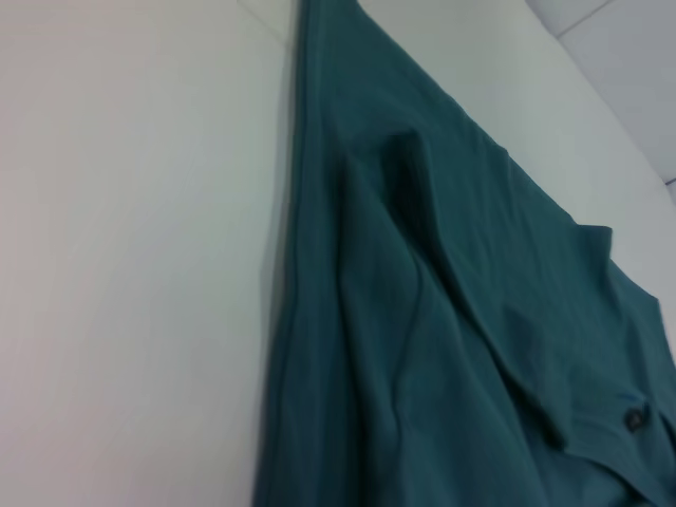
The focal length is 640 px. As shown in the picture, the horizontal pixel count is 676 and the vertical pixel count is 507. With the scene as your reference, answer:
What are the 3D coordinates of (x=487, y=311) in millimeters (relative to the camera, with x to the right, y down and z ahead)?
(88, 29, 361)

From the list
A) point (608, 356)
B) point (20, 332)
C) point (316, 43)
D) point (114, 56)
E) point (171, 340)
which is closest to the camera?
point (20, 332)

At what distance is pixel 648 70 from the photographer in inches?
39.05

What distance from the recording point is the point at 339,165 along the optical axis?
315mm

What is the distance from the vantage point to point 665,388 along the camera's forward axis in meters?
0.569

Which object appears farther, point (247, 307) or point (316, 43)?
point (316, 43)

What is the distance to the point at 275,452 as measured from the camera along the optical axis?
217 millimetres

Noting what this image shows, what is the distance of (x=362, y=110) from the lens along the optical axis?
1.221ft

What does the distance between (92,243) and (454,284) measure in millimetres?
180

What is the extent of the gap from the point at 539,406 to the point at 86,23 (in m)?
0.277

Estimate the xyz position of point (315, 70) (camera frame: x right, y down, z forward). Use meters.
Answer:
(-0.008, -0.101, 0.347)

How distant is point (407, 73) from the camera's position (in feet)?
1.475

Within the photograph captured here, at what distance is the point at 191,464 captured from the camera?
0.631 ft

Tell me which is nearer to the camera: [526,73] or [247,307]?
[247,307]

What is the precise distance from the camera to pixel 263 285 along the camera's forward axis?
0.249 m

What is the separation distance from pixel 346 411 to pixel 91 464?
102 millimetres

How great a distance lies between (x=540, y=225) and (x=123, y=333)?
407 millimetres

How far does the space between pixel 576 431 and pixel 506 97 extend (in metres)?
0.349

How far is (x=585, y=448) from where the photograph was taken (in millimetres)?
384

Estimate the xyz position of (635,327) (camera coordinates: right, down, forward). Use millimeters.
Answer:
(265, 61, 566)

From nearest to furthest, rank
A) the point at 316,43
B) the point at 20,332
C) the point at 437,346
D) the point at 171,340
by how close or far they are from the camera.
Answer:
1. the point at 20,332
2. the point at 171,340
3. the point at 437,346
4. the point at 316,43

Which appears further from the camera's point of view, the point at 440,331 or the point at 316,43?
the point at 316,43
